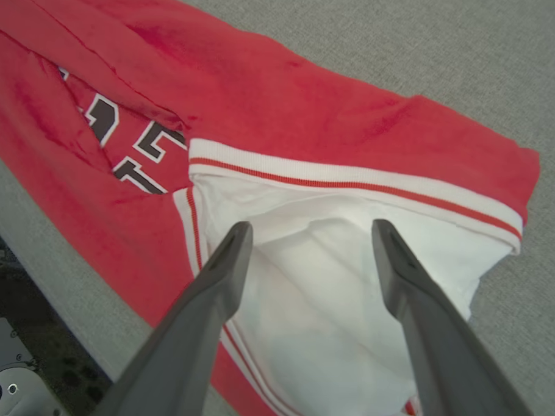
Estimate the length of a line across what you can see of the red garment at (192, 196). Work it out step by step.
Real size: about 16.4 cm
Endpoints: (145, 319), (256, 34)
Size in pixels = sqrt((256 - 145)^2 + (319 - 34)^2) = 306 px
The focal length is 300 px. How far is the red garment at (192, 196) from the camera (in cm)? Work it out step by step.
Distance = focal length * real size / size in pixels = 300 * 16.4 / 306 = 16.1 cm
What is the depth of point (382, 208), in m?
0.135
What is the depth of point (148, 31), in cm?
17.5
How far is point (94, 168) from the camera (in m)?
0.158
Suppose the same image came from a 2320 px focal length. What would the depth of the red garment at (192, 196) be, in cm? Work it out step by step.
Distance = focal length * real size / size in pixels = 2320 * 16.4 / 306 = 124.3 cm
